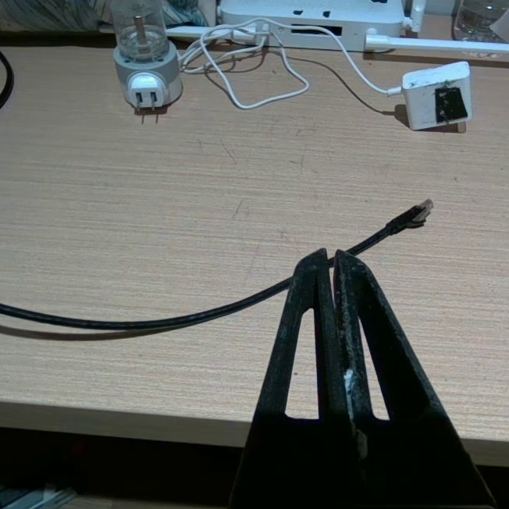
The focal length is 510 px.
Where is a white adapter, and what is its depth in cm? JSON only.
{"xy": [433, 87], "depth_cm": 45.1}
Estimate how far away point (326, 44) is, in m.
0.572
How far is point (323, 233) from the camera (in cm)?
39.5
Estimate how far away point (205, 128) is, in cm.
47.0
